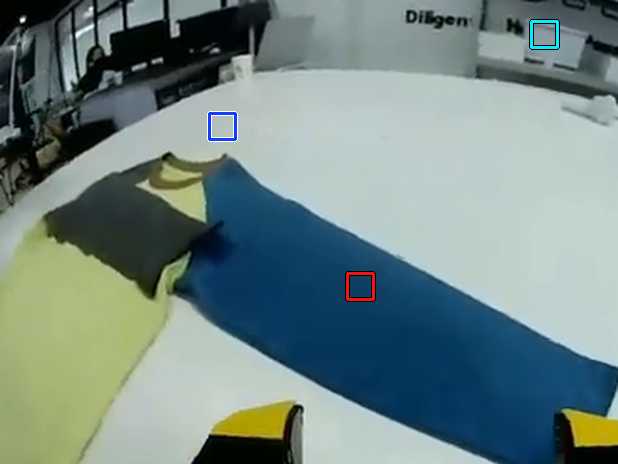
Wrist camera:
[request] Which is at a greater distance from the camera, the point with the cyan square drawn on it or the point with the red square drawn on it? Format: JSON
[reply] {"answer": "point with the cyan square drawn on it"}
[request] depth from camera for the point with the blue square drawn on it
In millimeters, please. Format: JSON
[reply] {"answer_mm": 639}
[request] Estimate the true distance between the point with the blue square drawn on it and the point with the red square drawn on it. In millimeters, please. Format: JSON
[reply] {"answer_mm": 502}
